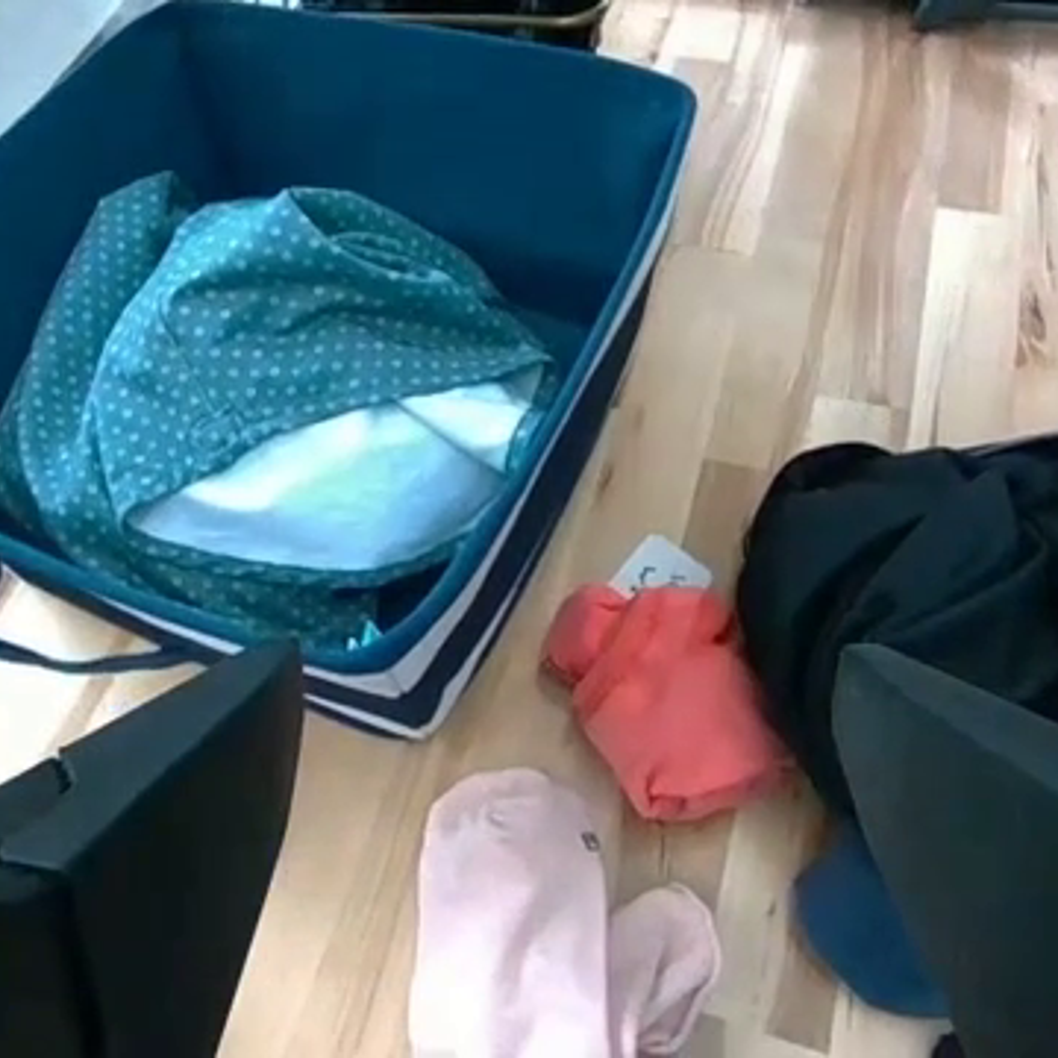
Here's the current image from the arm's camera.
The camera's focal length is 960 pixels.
Q1. Which has the larger depth value, the pink cloth at (548, 980) or the white cloth at (365, 486)?
(A) the white cloth
(B) the pink cloth
A1. (A)

Q2. Set the gripper width for the pink-red cloth at (645, 650): how wide is it?
(A) 0.065 m
(B) 0.030 m
A2. (A)

Q3. real length of the white cloth at (365, 486)?
(A) 0.244 m
(B) 0.442 m
(C) 0.135 m
A3. (C)

Q4. Determine whether the white cloth at (365, 486) is wider than 0.03 m.
(A) No
(B) Yes
A4. (B)

